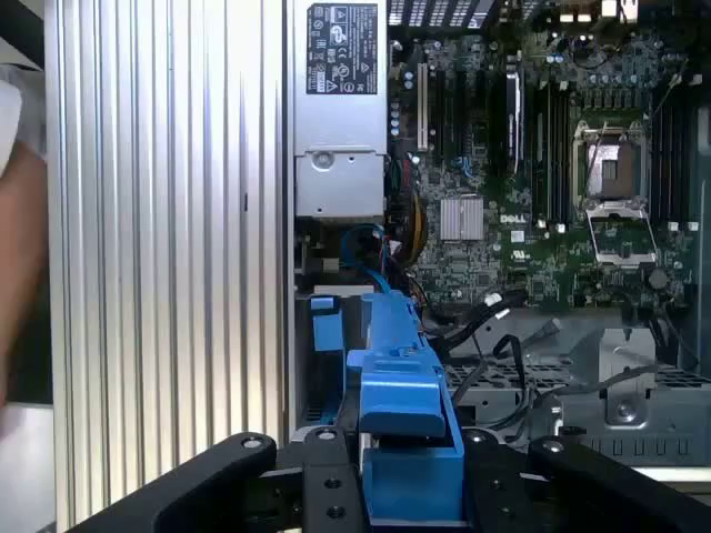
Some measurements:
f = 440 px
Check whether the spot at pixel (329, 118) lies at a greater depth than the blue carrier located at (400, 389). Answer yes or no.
yes
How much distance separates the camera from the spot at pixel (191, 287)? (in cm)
around 48.6 cm
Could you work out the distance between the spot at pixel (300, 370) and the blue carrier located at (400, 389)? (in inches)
around 10.4 in
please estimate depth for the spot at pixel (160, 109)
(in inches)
around 18.9 in
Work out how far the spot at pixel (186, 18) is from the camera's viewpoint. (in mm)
around 477 mm
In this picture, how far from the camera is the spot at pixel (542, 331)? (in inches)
around 18.2 in
